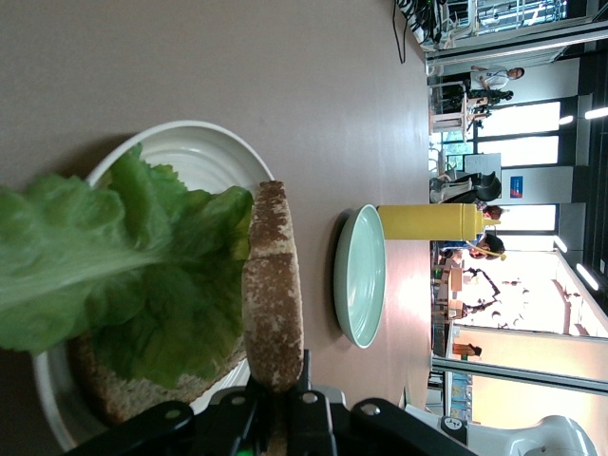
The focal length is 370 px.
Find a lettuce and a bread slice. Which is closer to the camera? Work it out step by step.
Lettuce: pixel (124, 276), depth ~ 14.6 cm
Bread slice: pixel (124, 404), depth ~ 17.0 cm
Comparison: 14.6 < 17.0
Closer: lettuce
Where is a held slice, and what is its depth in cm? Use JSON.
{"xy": [273, 286], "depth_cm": 12.9}
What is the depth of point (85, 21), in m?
0.171
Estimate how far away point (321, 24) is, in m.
0.436
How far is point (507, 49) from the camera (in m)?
1.239
